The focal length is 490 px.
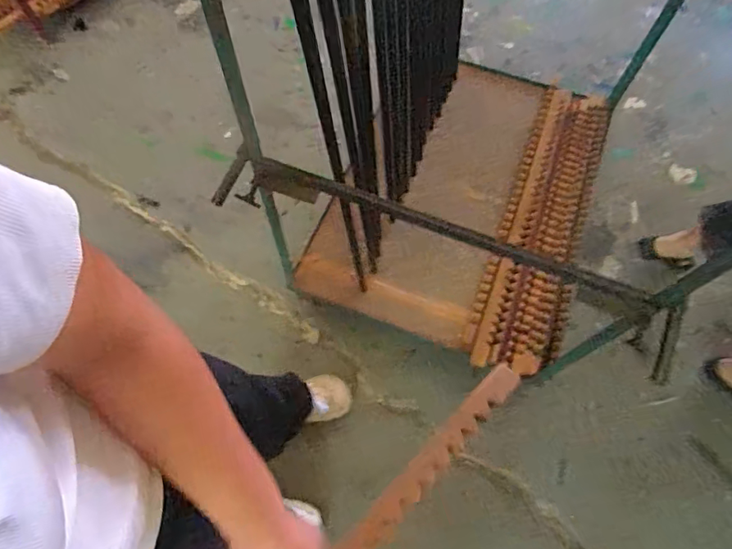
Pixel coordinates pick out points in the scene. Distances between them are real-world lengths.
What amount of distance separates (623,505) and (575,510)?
12.0cm

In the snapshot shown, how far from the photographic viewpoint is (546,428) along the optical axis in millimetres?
1245

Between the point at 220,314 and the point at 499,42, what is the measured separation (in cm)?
133.9

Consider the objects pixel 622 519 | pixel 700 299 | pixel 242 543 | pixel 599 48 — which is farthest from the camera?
pixel 599 48

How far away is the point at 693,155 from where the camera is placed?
1.601m

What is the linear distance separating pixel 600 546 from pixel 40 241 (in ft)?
4.289

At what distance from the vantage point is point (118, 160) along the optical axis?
151.0 cm

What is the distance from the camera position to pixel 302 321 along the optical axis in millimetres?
1334

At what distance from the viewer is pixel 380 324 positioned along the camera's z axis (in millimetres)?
1301

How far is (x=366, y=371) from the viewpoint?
128.5cm

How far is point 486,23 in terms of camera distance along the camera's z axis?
1768 millimetres

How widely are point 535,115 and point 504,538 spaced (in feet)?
3.803

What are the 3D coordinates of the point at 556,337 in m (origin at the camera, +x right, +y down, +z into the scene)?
(0.458, 0.151, 1.167)

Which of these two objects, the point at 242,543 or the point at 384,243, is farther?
the point at 384,243

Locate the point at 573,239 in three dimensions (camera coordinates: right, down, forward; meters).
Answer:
(0.553, -0.093, 1.294)

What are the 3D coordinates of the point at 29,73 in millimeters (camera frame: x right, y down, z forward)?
(-1125, -672, 1622)

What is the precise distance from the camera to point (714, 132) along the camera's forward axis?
1656mm

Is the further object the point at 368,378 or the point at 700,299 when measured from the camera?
the point at 700,299

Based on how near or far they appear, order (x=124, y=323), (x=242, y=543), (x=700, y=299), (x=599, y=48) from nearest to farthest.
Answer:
(x=124, y=323)
(x=242, y=543)
(x=700, y=299)
(x=599, y=48)

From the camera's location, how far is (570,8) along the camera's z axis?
1.770 meters

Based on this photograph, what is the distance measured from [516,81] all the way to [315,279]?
0.894 metres

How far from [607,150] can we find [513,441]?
987mm

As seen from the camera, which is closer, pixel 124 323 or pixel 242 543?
pixel 124 323
